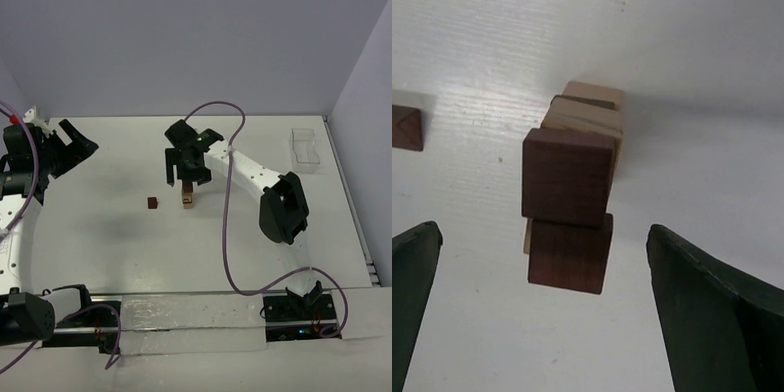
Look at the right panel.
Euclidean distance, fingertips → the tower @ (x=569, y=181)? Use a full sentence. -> The tower @ (x=569, y=181) sits 2.6 centimetres from the gripper's fingertips.
